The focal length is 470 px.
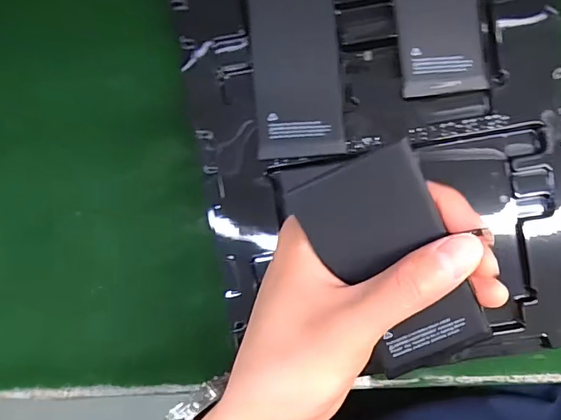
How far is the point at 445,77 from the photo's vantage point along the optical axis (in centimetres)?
26.2

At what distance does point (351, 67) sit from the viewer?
0.273 m

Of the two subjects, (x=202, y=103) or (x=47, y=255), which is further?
(x=47, y=255)

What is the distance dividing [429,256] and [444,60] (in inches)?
5.85

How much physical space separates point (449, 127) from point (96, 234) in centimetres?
24.0

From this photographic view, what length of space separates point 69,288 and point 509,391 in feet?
1.017

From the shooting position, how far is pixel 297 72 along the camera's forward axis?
27.8 cm

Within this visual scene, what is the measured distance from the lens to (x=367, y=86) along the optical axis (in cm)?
27.2

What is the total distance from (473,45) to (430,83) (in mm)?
34

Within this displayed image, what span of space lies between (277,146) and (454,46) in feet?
0.387

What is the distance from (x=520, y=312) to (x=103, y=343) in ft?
0.893

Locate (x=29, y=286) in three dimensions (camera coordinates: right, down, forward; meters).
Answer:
(-0.161, 0.051, 0.339)

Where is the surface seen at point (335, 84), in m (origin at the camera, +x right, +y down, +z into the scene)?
(0.033, -0.072, 0.274)

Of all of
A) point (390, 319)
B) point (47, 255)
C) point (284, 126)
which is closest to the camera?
point (390, 319)

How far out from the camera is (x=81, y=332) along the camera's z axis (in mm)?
337

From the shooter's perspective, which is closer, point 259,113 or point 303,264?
point 303,264

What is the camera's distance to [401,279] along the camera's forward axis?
16.0 centimetres

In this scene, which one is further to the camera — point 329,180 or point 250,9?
point 250,9

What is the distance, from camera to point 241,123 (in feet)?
0.921

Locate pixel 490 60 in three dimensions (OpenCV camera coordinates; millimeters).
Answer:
(123, -88, 260)

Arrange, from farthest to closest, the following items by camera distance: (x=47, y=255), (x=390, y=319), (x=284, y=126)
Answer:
1. (x=47, y=255)
2. (x=284, y=126)
3. (x=390, y=319)

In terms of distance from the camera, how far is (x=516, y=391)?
0.303 meters

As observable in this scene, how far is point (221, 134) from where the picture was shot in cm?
28.4
